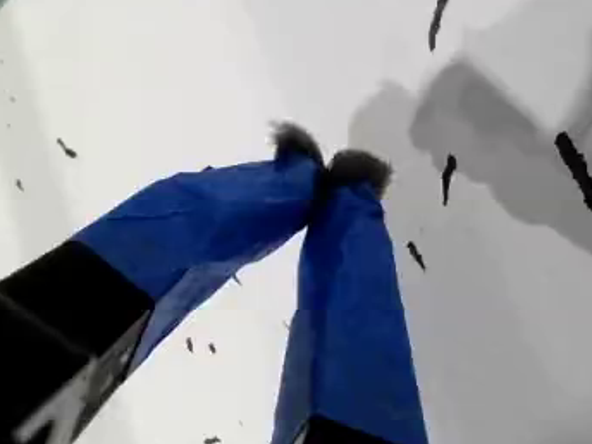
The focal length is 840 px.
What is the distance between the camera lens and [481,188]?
0.485 ft

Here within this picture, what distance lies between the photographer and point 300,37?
0.550ft

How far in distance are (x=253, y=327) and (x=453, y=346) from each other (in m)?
0.049

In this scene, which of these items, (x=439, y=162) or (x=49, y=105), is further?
(x=49, y=105)

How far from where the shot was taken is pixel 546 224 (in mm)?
141

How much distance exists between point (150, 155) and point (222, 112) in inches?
1.08

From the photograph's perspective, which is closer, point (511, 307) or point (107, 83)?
point (511, 307)

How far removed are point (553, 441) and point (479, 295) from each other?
29mm

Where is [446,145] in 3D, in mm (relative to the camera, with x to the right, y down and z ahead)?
(27, -14, 151)

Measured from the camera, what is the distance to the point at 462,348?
156 mm

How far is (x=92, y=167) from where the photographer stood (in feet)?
0.723

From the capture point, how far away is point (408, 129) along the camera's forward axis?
0.155 m

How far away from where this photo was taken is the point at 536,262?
144 mm

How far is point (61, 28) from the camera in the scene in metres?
0.218

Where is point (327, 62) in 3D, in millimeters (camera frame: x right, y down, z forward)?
(6, -31, 164)

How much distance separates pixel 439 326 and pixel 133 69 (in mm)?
97

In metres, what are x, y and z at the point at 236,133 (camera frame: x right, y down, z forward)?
(-0.013, -0.019, 0.183)

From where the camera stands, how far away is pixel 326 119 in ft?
0.548

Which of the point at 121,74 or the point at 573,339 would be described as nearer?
the point at 573,339

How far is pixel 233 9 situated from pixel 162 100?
0.031m

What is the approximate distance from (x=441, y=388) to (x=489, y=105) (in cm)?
5.5
